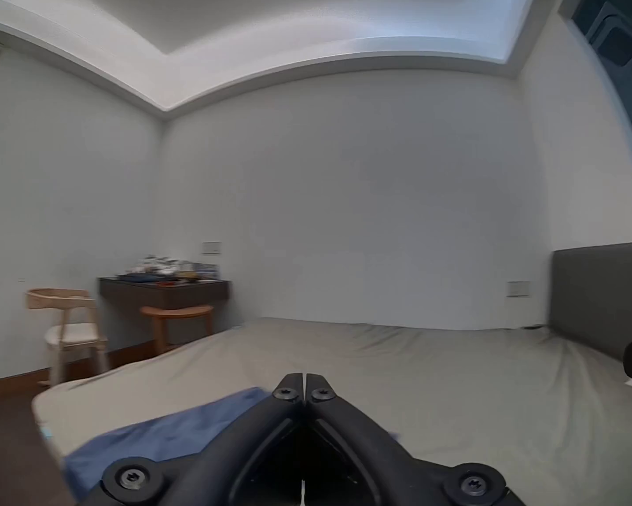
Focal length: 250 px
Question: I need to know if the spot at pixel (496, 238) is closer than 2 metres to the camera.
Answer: yes

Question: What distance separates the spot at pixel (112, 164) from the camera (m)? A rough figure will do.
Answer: 1.6 metres

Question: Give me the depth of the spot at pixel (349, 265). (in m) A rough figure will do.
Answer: 1.6 metres

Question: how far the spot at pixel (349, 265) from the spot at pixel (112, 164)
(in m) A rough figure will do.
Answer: 2.1 metres

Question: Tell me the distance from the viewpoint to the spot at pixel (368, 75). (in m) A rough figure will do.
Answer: 1.6 metres

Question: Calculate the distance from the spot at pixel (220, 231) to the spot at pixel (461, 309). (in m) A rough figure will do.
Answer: 1.8 metres

